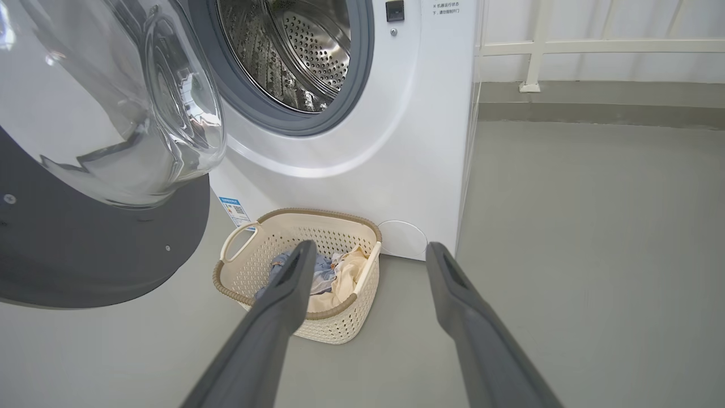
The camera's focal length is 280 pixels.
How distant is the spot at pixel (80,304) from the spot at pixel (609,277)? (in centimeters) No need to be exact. 74 cm
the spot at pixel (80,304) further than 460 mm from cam nope
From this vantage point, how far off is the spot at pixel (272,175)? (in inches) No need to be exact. 23 in
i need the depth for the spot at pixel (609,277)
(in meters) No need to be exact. 0.50 m
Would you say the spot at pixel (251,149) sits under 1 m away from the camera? yep
